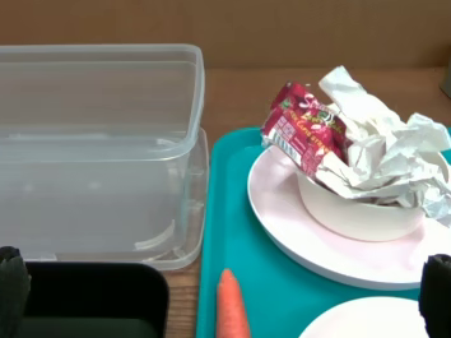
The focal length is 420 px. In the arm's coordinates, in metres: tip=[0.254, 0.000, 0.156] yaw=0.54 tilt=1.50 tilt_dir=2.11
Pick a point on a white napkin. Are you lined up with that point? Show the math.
White napkin: pixel (390, 175)
Going straight down, the gripper lands: below the image
Error right in the image: about 0.106 m
Error up in the image: about 0.148 m
Image right, in the arm's axes = (cos(yaw), sin(yaw)) = (cos(0.54), sin(0.54)) = (0.858, 0.514)
Image up, in the arm's axes = (-sin(yaw), cos(yaw)) = (-0.514, 0.858)
Move = error right * image right + error up * image up = 0.106 * (0.858, 0.514) + 0.148 * (-0.514, 0.858) = (0.015, 0.181) m
Goal = tip + move = (0.254, 0.000) + (0.015, 0.181) = (0.269, 0.181) m
Distance to move = sqrt(0.015^2 + 0.181^2) = 0.182 m
Lined up (within 0.02 m)? 0.182 >= 0.02, so no
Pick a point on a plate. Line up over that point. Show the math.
Plate: pixel (367, 264)
Going straight down, the gripper lands: below the image
Error right in the image: about 0.101 m
Error up in the image: about 0.136 m
Image right, in the arm's axes = (cos(yaw), sin(yaw)) = (cos(0.54), sin(0.54)) = (0.858, 0.514)
Image up, in the arm's axes = (-sin(yaw), cos(yaw)) = (-0.514, 0.858)
Move = error right * image right + error up * image up = 0.101 * (0.858, 0.514) + 0.136 * (-0.514, 0.858) = (0.017, 0.169) m
Goal = tip + move = (0.254, 0.000) + (0.017, 0.169) = (0.271, 0.169) m
Distance to move = sqrt(0.017^2 + 0.169^2) = 0.170 m
Lined up to begin with (within 0.02 m)? 0.170 >= 0.02, so no
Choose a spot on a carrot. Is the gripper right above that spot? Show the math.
Carrot: pixel (233, 313)
Going straight down, the gripper lands: below the image
Error right in the image: about 0.007 m
Error up in the image: about 0.091 m
Image right, in the arm's axes = (cos(yaw), sin(yaw)) = (cos(0.54), sin(0.54)) = (0.858, 0.514)
Image up, in the arm's axes = (-sin(yaw), cos(yaw)) = (-0.514, 0.858)
Move = error right * image right + error up * image up = 0.007 * (0.858, 0.514) + 0.091 * (-0.514, 0.858) = (-0.041, 0.082) m
Goal = tip + move = (0.254, 0.000) + (-0.041, 0.082) = (0.213, 0.082) m
Distance to move = sqrt((-0.041)^2 + 0.082^2) = 0.092 m
Lined up (within 0.02 m)? 0.092 >= 0.02, so no
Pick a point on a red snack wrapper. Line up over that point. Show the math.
Red snack wrapper: pixel (305, 129)
Going straight down, the gripper lands: below the image
Error right in the image: about 0.063 m
Error up in the image: about 0.214 m
Image right, in the arm's axes = (cos(yaw), sin(yaw)) = (cos(0.54), sin(0.54)) = (0.858, 0.514)
Image up, in the arm's axes = (-sin(yaw), cos(yaw)) = (-0.514, 0.858)
Move = error right * image right + error up * image up = 0.063 * (0.858, 0.514) + 0.214 * (-0.514, 0.858) = (-0.056, 0.216) m
Goal = tip + move = (0.254, 0.000) + (-0.056, 0.216) = (0.198, 0.216) m
Distance to move = sqrt((-0.056)^2 + 0.216^2) = 0.223 m
Lined up to begin with (within 0.02 m)? 0.223 >= 0.02, so no
